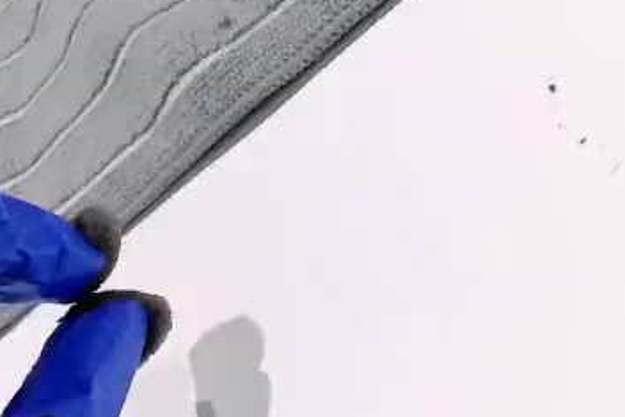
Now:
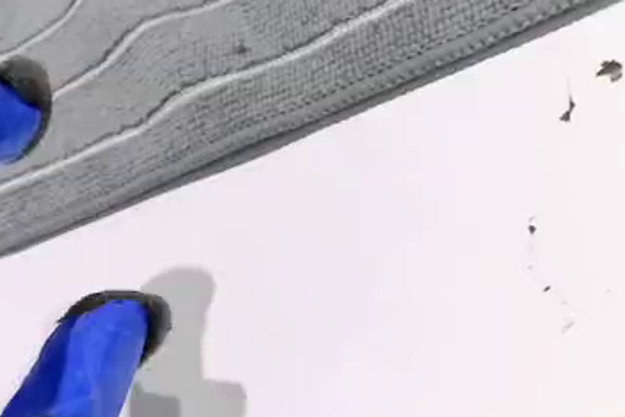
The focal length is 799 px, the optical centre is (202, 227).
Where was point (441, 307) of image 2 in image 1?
[476, 197]
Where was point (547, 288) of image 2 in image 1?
[583, 140]
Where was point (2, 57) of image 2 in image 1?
[15, 114]
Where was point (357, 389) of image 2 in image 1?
[410, 308]
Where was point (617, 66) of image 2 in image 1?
out of view
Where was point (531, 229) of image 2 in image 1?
[552, 88]
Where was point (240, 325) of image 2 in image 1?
[280, 284]
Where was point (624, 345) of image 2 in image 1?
out of view
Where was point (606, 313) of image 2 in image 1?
out of view
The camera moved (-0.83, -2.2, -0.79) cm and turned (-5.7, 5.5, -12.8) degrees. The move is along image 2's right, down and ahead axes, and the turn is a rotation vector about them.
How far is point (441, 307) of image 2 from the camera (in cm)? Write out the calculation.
In image 1: (476, 197)
Lens distortion: small
Corrected for the turn = (476, 197) rotated by (5.7, -5.5, 12.8) degrees = (403, 171)
Shift in y = 171 − 307 = -136 px
Pixels from centre = 171 − 227 = -56 px
Depth = (focal length × move down − pixels from centre × move ahead) / shift = (799 × (-2.2) − (-56) × (-0.79)) / (-136) = (-1757.8 − 44.24) / (-136) = -1802.04 / (-136) = 13.3 cm
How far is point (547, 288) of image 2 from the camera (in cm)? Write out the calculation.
In image 1: (583, 140)
Lens distortion: small
Corrected for the turn = (583, 140) rotated by (5.7, -5.5, 12.8) degrees = (515, 141)
Shift in y = 141 − 288 = -147 px
Pixels from centre = 141 − 227 = -86 px
Depth = (focal length × move down − pixels from centre × move ahead) / shift = (799 × (-2.2) − (-86) × (-0.79)) / (-147) = (-1757.8 − 67.94) / (-147) = -1825.74 / (-147) = 12.4 cm
